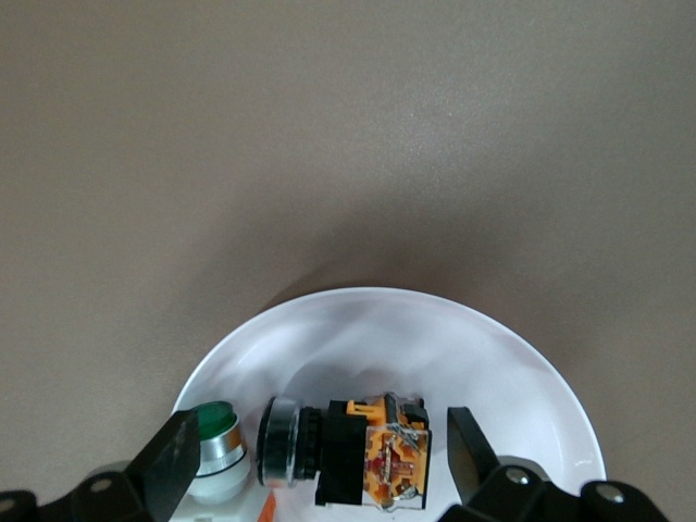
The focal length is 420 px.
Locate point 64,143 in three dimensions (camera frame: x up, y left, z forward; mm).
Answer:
(52, 125, 182)

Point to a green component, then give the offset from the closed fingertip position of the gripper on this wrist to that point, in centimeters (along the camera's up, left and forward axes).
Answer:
(212,432), offset (-0.9, 4.5, 0.6)

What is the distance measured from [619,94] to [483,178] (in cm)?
5.9

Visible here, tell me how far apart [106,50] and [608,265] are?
22.6 centimetres

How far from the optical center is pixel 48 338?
198 mm

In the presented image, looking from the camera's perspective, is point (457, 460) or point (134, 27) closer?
point (457, 460)

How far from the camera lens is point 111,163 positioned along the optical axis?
0.182m

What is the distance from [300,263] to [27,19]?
15.3 cm

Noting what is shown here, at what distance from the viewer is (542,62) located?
16.0 centimetres

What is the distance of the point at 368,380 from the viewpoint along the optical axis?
0.183 m

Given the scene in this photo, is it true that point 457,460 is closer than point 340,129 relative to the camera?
Yes

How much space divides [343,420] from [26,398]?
16.0cm

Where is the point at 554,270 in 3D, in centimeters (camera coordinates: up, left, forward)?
(-0.3, -8.3, 17.1)

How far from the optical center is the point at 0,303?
7.76 inches

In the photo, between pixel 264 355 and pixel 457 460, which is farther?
pixel 264 355

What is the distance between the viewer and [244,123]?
174 mm

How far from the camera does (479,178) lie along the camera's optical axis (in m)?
0.169

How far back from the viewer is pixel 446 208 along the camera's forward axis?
172 millimetres
